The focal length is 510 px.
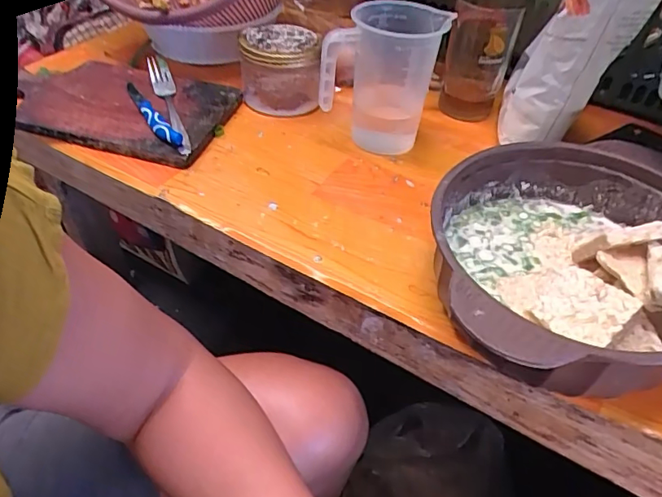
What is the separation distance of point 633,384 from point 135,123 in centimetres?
51.0

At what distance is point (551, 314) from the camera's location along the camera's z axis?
344 mm

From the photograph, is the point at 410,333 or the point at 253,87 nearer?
the point at 410,333

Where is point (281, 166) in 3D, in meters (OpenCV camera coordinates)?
(-0.051, -0.085, 0.528)

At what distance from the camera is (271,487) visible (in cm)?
33.0

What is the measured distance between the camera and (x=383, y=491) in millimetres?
755

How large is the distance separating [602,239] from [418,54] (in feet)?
0.805

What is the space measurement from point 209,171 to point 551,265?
0.330m

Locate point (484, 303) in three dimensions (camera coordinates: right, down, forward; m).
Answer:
(0.091, 0.033, 0.302)

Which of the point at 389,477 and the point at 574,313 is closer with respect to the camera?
the point at 574,313

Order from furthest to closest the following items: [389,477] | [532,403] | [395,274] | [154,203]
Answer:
1. [389,477]
2. [154,203]
3. [395,274]
4. [532,403]

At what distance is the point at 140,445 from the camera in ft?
1.152

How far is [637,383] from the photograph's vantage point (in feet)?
1.061

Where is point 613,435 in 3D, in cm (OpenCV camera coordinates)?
(19.5, 12.9, 35.2)

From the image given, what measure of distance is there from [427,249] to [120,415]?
0.269 meters

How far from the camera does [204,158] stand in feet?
1.757

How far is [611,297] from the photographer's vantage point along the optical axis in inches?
12.98

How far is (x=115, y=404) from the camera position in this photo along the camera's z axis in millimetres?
341

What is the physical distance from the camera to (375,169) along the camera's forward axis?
532 mm

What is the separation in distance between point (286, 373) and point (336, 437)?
7.0 cm

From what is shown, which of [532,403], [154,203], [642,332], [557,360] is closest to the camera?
[557,360]

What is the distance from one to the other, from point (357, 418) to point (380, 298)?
11.8cm
